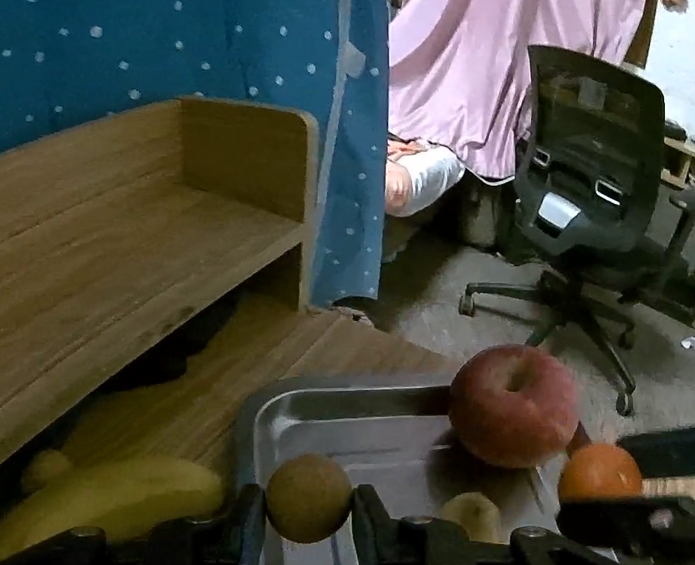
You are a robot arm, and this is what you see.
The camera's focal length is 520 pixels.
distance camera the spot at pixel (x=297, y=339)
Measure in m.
Approx. 0.338 meters.
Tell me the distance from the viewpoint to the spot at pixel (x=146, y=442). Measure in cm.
Approx. 25.0 centimeters.
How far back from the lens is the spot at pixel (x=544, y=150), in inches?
Approx. 53.9 inches.
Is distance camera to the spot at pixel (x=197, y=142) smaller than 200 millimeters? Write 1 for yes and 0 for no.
0
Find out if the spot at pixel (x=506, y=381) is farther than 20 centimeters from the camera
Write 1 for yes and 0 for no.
1
